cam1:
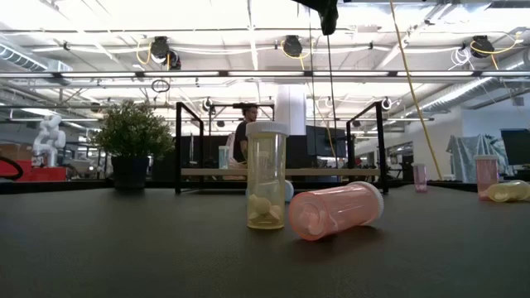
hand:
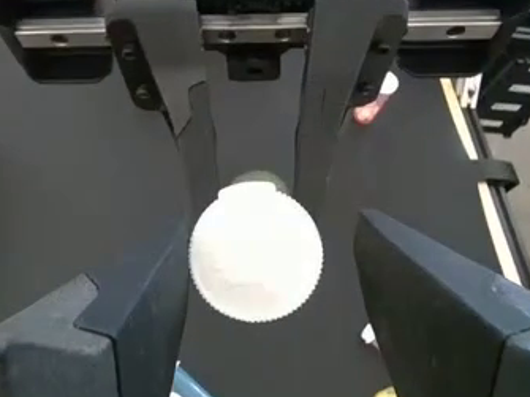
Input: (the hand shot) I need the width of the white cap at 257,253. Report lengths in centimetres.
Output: Around 2.6cm
